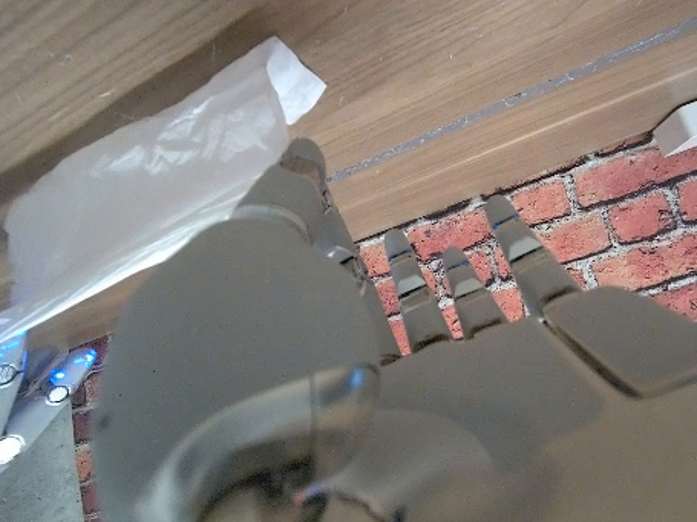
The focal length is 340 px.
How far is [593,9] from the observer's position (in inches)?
8.58

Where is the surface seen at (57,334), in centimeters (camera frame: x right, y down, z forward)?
(-52.3, 12.4, 70.4)

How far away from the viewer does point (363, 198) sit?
443 mm

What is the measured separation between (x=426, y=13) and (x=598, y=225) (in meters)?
0.47

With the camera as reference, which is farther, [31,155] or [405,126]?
[405,126]

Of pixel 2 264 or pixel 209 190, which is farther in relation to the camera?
pixel 2 264

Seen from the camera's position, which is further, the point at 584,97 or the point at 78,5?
the point at 584,97

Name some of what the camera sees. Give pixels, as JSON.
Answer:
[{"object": "tissue", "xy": [160, 189]}]

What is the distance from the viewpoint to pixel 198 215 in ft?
0.56

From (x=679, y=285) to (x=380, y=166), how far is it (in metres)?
0.49

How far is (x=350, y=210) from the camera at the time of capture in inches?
18.62

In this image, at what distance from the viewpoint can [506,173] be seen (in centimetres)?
49.4

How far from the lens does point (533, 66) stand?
263 mm

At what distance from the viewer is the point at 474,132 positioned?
34.7cm

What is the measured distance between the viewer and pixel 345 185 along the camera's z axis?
39.6 cm

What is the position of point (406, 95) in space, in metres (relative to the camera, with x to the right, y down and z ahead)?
(0.047, -0.118, 0.263)

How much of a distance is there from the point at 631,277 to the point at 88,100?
2.130 ft

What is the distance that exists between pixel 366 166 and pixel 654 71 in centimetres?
30.9
